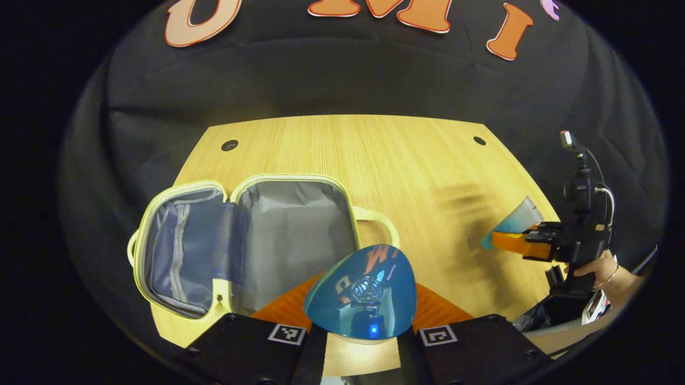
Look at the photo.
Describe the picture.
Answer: A wide-angle view shows an open pale-yellow case on a wooden table, a shiny blue object between orange gripper fingers in front, and another gripper held by a hand on the right.
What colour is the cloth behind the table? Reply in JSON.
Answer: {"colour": "black"}
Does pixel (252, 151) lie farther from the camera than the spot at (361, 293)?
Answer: yes
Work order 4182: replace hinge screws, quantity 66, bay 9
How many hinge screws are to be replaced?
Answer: The work order calls for 66 hinge screws.
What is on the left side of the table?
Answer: an open suitcase
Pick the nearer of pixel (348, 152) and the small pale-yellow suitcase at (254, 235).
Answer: the small pale-yellow suitcase at (254, 235)
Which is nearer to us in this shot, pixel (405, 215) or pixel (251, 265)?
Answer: pixel (251, 265)
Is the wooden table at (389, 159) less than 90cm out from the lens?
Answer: yes
